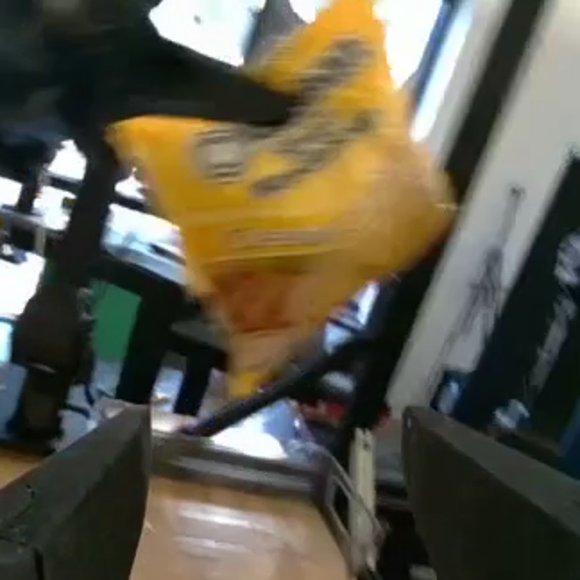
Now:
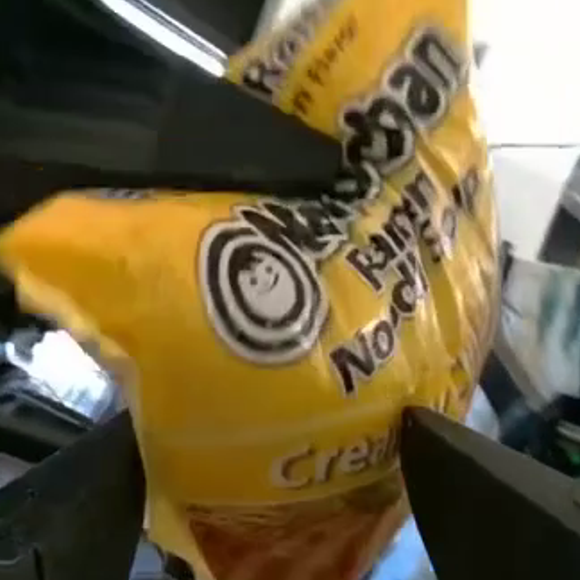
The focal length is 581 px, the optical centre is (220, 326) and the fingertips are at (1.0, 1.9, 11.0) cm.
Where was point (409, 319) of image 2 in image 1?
[309, 175]
